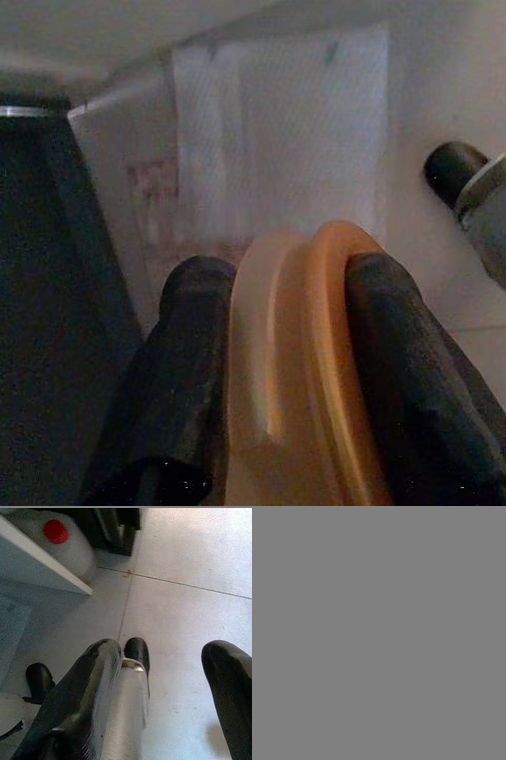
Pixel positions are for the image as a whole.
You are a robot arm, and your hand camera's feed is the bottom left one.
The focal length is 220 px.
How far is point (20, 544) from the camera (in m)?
0.282
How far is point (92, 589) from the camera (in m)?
0.638
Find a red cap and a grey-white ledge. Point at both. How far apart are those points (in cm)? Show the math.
Red cap: pixel (58, 541), depth ≈ 42.6 cm
Grey-white ledge: pixel (19, 554), depth ≈ 31.8 cm
Gap across the image ≈ 6.2 cm
Depth gap = 42.6 − 31.8 = 10.8 cm
Distance = √(gap across the image² + depth gap²) = √(6.2² + 10.8²) = 12.5 cm
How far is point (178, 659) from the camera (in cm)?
63.1
